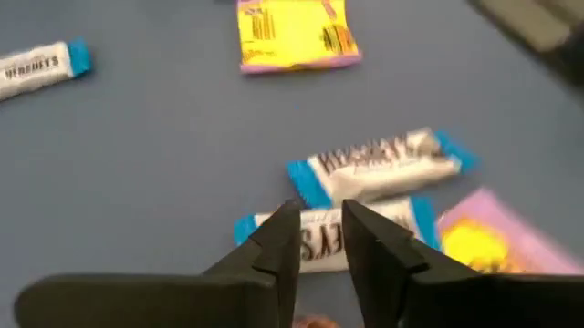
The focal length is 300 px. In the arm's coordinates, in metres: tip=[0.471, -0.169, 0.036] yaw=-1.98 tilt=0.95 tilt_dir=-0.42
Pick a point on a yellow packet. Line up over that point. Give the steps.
Yellow packet: pixel (292, 34)
Going straight down, the gripper lands at: (318, 234)
Offset right in the image ≈ -0.012 m
Offset up in the image ≈ 0.140 m
Image right, in the arm's axes = (cos(yaw), sin(yaw)) = (cos(-1.98), sin(-1.98)) = (-0.398, -0.917)
Image up, in the arm's axes = (-sin(yaw), cos(yaw)) = (0.917, -0.398)
Move = offset right * image right + offset up * image up = -0.012 * (-0.398, -0.917) + 0.140 * (0.917, -0.398) = (0.133, -0.045) m
Goal = tip + move = (0.471, -0.169) + (0.133, -0.045) = (0.604, -0.214) m
Distance to move = sqrt(0.133^2 + (-0.045)^2) = 0.140 m
Lined up already (within 0.02 m)? 0.140 >= 0.02, so no
